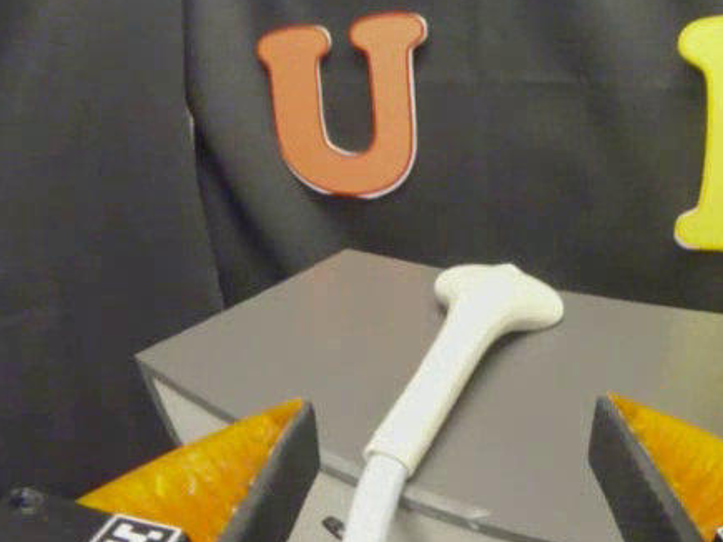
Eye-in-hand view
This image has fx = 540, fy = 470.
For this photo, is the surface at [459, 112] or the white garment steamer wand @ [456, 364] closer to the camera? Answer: white garment steamer wand @ [456, 364]
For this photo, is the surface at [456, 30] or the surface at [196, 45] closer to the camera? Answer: surface at [456, 30]
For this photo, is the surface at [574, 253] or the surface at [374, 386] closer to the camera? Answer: surface at [374, 386]
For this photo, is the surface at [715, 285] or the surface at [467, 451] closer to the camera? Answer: surface at [467, 451]
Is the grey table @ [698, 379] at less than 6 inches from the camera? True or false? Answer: false
